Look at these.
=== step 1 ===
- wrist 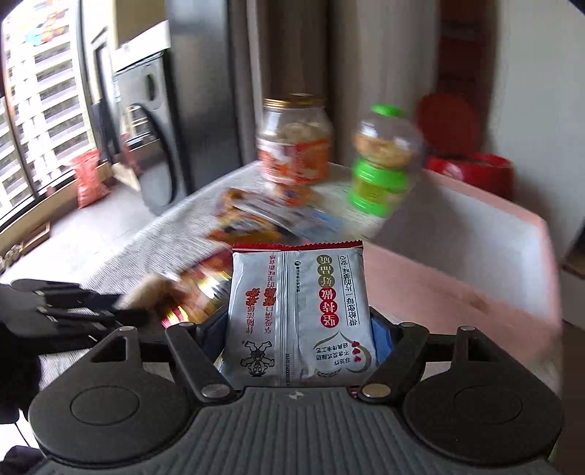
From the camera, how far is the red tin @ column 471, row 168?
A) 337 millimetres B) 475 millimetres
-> B) 475 millimetres
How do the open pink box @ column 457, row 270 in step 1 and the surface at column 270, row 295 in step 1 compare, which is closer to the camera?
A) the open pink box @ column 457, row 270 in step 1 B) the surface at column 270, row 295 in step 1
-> B) the surface at column 270, row 295 in step 1
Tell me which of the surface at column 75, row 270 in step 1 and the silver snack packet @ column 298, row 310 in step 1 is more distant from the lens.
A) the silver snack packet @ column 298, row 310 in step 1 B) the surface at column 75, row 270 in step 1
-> B) the surface at column 75, row 270 in step 1
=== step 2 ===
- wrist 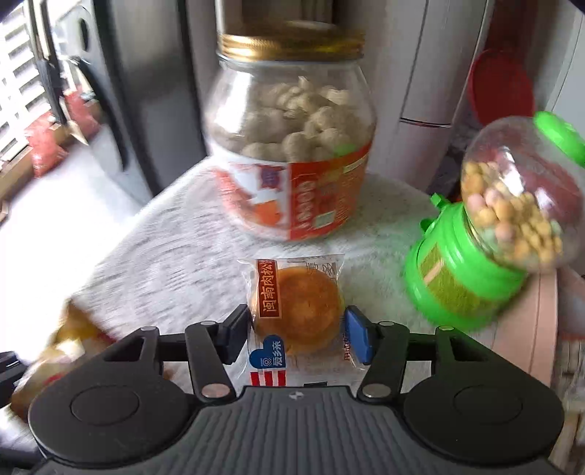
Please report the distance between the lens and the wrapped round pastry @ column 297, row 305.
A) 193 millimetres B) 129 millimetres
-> B) 129 millimetres
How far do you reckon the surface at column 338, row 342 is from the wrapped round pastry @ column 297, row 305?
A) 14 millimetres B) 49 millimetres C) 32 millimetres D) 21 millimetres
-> B) 49 millimetres
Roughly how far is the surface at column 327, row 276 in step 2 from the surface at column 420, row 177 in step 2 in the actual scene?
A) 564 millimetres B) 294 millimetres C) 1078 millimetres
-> A) 564 millimetres
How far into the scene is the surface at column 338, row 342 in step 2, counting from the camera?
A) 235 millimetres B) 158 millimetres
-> B) 158 millimetres
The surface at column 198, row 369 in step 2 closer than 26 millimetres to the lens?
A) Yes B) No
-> B) No
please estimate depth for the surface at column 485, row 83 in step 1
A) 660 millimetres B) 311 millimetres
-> A) 660 millimetres
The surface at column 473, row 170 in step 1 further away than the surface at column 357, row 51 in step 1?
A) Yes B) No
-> B) No
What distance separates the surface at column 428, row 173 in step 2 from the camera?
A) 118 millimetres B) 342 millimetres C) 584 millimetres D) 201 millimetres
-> C) 584 millimetres
